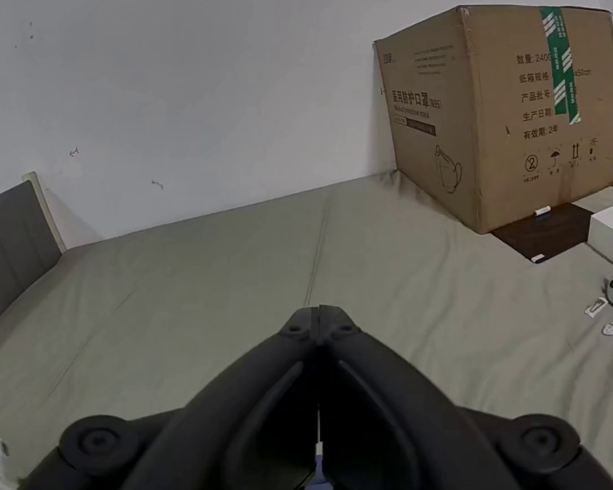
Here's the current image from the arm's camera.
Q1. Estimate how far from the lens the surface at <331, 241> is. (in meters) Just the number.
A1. 0.812

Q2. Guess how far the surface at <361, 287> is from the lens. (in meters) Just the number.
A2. 0.618

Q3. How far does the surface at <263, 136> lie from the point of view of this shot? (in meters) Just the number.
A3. 1.112

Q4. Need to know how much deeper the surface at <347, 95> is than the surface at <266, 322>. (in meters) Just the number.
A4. 0.480

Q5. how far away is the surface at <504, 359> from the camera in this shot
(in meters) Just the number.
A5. 0.381

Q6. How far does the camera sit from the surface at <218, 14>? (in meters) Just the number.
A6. 0.887

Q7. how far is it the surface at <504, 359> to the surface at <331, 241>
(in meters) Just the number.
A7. 0.512

